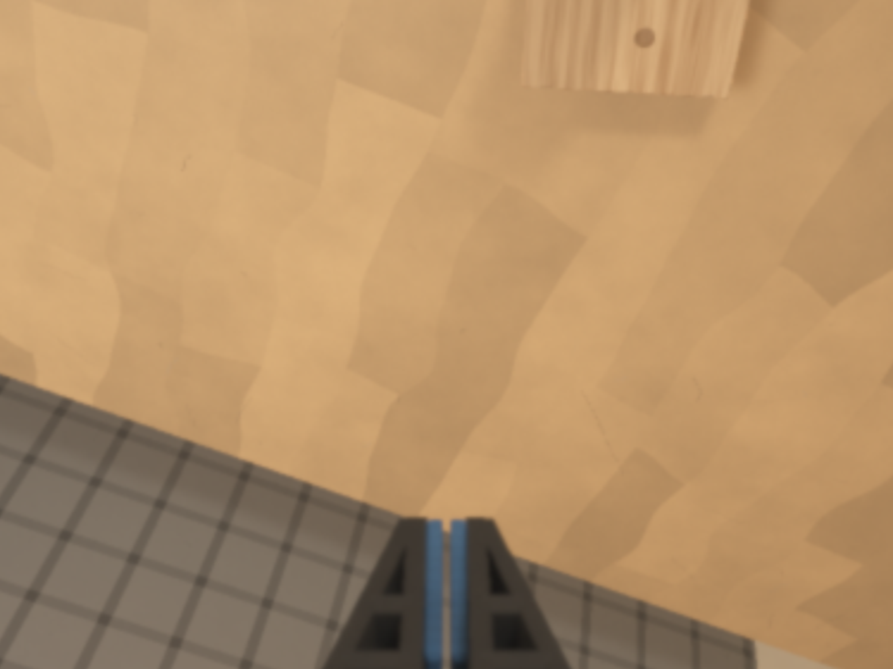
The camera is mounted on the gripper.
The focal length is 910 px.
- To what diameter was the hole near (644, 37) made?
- 0.7 centimeters
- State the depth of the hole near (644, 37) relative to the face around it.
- 0.4 centimeters
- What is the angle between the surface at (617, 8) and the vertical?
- 90°
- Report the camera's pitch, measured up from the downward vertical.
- 42°
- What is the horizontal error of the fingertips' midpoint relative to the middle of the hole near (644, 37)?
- 5.1 centimeters
